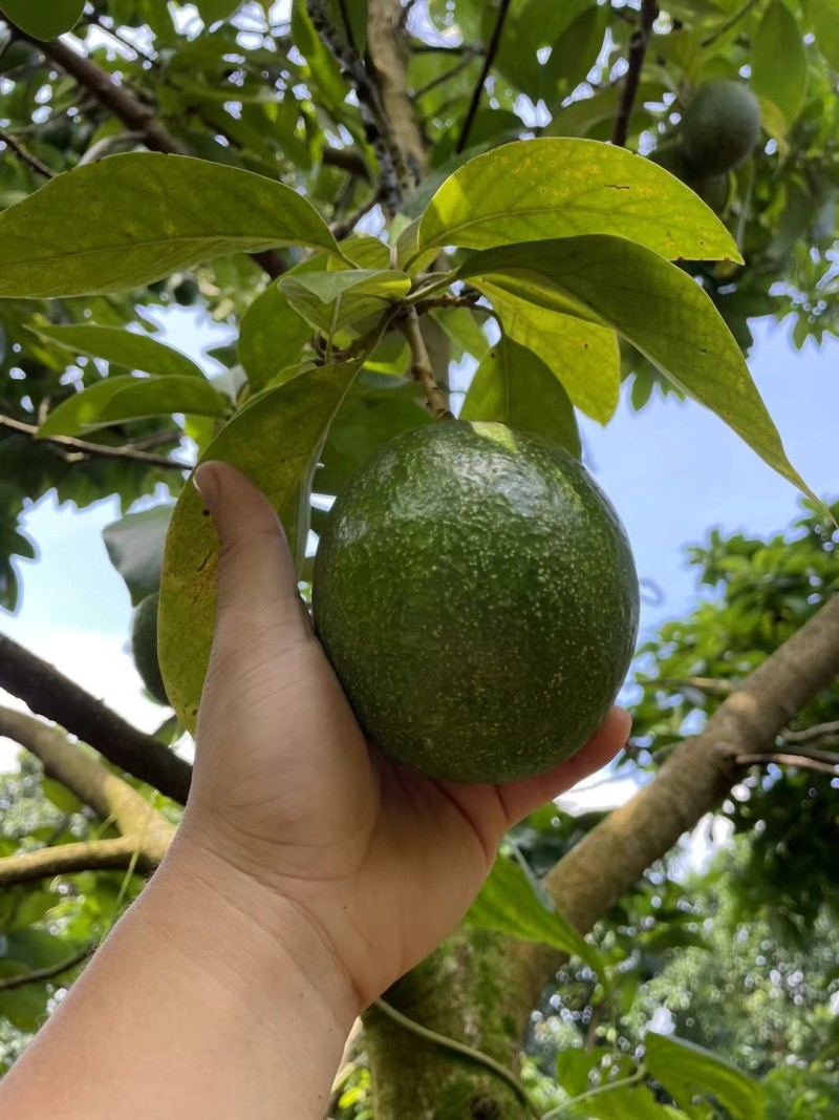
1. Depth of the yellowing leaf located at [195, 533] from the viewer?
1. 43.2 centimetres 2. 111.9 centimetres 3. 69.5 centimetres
1. 43.2 centimetres
